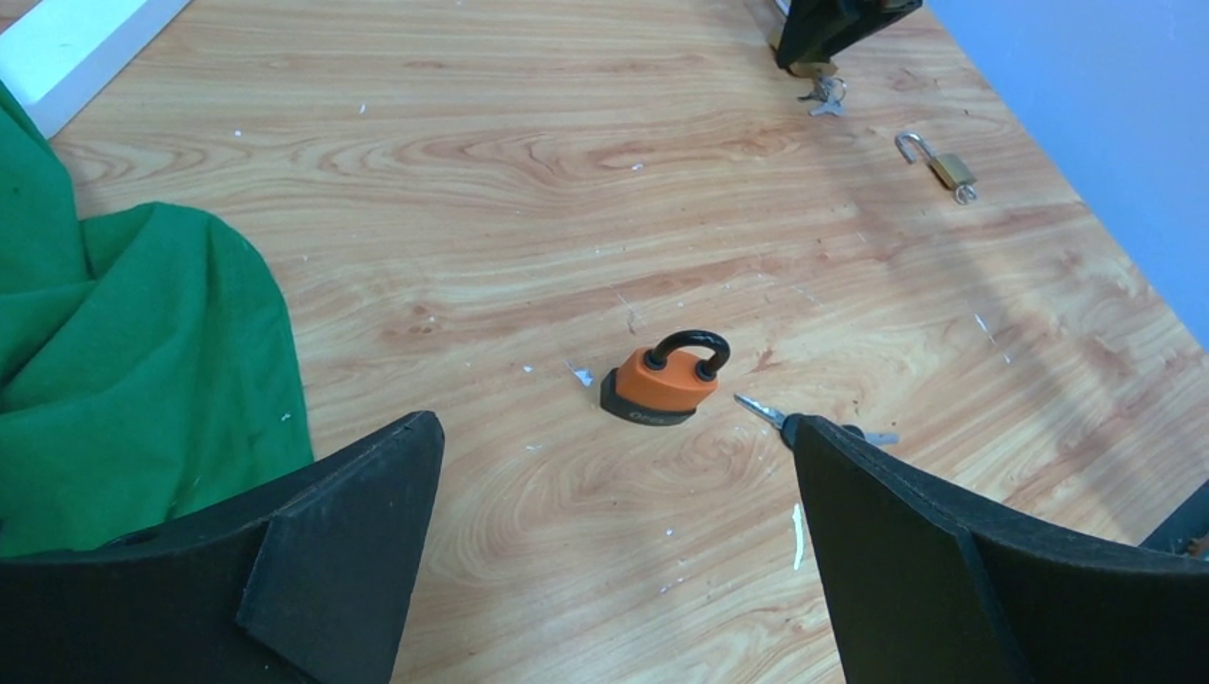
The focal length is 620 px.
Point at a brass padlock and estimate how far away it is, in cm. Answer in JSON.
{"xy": [945, 164], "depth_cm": 53.7}
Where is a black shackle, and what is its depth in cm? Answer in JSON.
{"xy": [690, 338], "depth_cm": 25.7}
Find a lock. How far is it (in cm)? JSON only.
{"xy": [656, 388], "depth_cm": 28.0}
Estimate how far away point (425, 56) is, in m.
0.37
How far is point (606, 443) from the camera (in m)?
0.30
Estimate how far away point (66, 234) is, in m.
0.22
